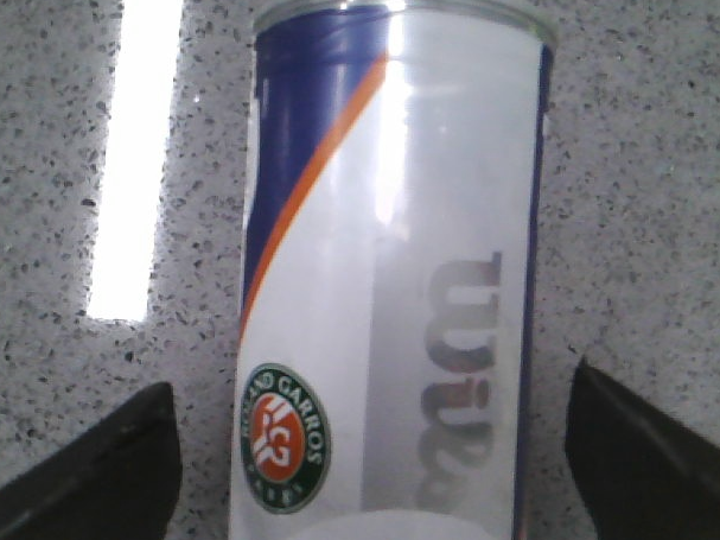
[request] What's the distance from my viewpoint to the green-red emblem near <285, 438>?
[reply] 10.0cm.
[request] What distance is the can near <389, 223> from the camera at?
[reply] 9.5cm.
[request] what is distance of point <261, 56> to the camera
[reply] 10.3cm.
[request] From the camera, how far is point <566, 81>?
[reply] 19.5cm.
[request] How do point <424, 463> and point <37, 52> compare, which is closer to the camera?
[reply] Point <424, 463>.
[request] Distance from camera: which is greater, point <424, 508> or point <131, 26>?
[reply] Point <131, 26>.
